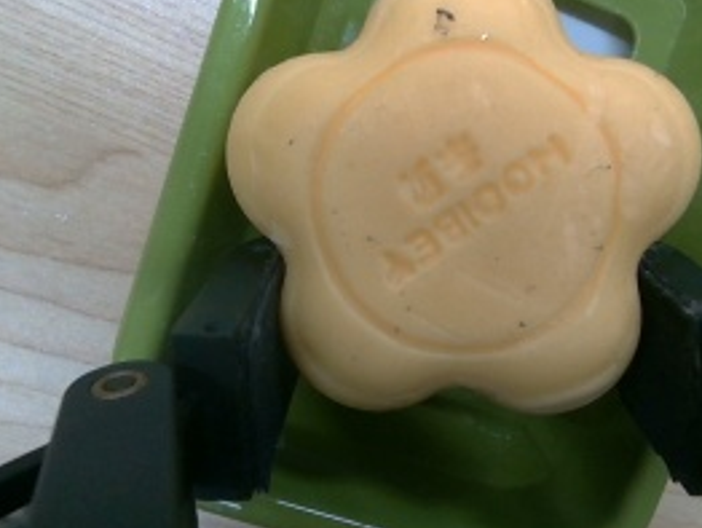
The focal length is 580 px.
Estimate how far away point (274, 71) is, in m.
0.076
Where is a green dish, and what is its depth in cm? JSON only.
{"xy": [454, 486], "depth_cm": 11.3}
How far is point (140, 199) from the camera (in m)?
0.120
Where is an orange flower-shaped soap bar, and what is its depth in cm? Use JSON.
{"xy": [467, 159], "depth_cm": 6.9}
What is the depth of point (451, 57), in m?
0.068
